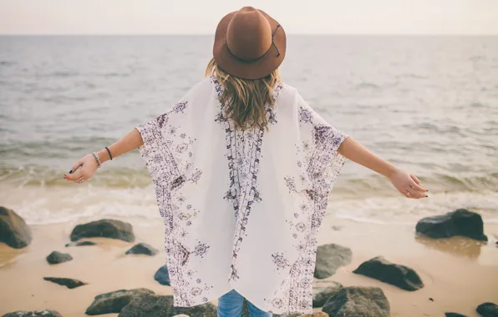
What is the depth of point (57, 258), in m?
4.762
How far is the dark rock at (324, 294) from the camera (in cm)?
395.3
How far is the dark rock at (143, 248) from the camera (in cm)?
502.0
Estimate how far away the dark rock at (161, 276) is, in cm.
440.2
